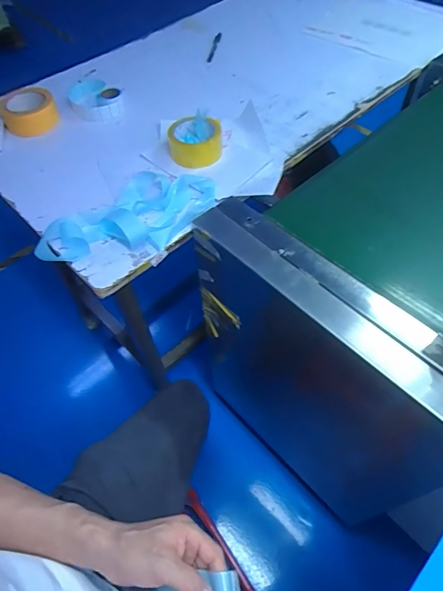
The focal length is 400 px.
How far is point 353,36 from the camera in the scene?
3.456ft

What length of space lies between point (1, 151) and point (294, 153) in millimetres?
596

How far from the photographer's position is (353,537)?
43.90 inches

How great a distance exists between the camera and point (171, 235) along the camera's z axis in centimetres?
66.4

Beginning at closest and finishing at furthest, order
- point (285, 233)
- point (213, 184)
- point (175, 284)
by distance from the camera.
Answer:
point (285, 233), point (213, 184), point (175, 284)

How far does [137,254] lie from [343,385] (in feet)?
2.450

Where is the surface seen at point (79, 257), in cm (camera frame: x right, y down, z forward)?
(-22.4, -6.0, 64.0)

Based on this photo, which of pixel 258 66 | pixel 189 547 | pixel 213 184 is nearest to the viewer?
pixel 189 547

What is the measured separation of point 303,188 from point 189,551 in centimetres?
57.7

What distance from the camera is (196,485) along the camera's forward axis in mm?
1277

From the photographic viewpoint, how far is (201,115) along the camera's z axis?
0.763 meters

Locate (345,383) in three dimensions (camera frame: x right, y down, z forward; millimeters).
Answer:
(343, 244, 1118)

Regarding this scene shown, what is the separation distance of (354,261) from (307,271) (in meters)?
0.276

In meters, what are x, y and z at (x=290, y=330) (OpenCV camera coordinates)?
(0.188, 0.095, 1.096)

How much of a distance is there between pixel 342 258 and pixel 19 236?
1.347 m

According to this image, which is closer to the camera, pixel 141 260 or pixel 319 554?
pixel 141 260

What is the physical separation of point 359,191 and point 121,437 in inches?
24.53

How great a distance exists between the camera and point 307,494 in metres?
1.196

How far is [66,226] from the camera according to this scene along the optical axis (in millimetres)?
627

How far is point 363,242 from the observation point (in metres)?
0.811

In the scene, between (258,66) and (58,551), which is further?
(258,66)

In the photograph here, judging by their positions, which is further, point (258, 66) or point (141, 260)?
point (258, 66)

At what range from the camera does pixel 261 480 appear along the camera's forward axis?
123.5cm
